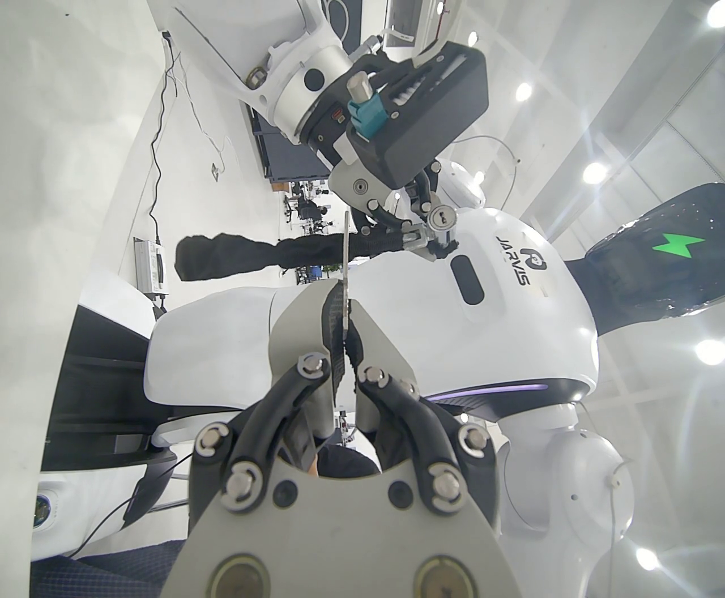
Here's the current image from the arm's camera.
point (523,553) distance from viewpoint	26.2 centimetres
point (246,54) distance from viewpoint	17.8 centimetres
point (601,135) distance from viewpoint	303.4 centimetres
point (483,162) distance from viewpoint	473.2 centimetres
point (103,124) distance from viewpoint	29.8 centimetres
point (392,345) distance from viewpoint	10.5 centimetres
